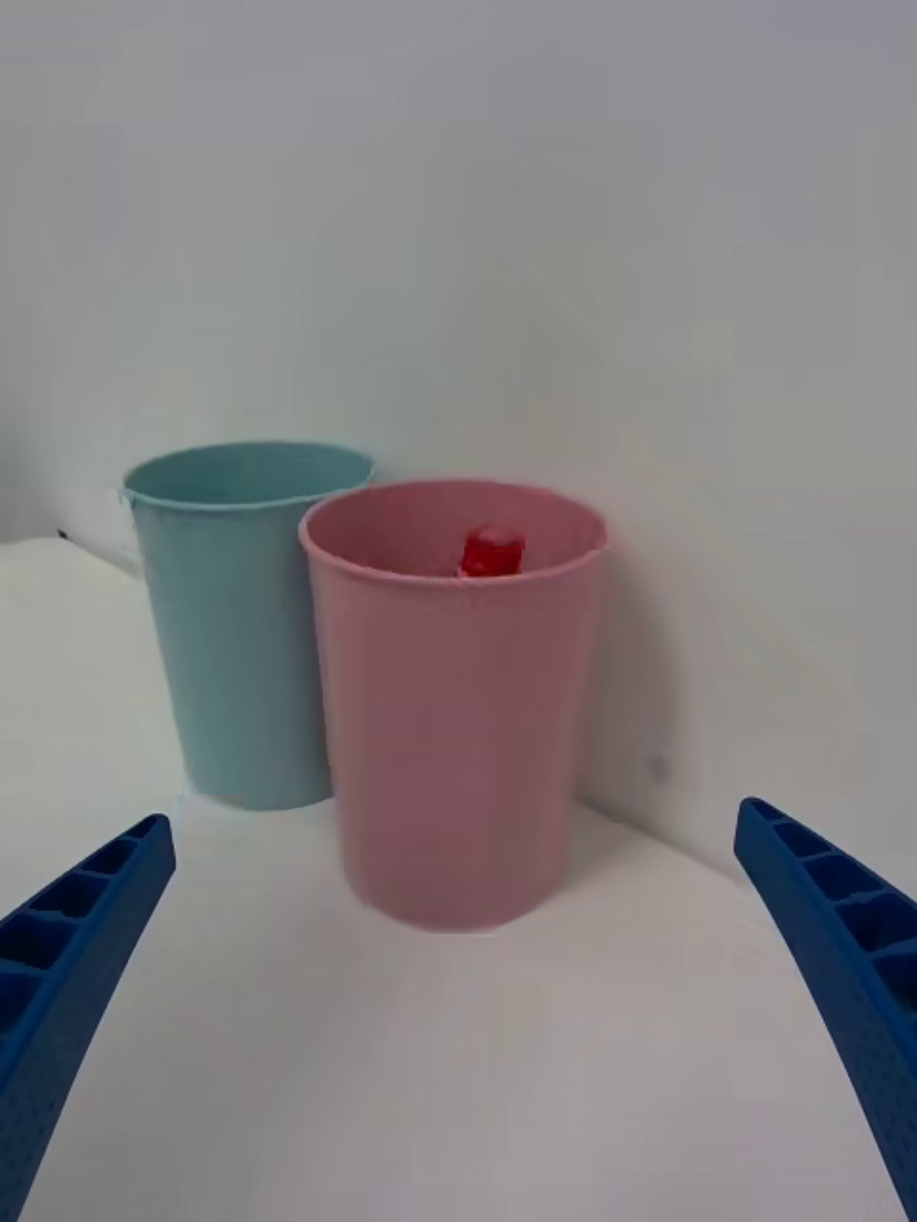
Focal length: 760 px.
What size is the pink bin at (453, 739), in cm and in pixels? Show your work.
True size ≈ 26.5 cm
Edge pixels: (452, 482), (452, 928)
Apparent size = 928 − 482 = 446 px
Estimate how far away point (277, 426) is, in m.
0.61
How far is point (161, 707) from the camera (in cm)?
63.7
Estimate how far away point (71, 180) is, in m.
0.69
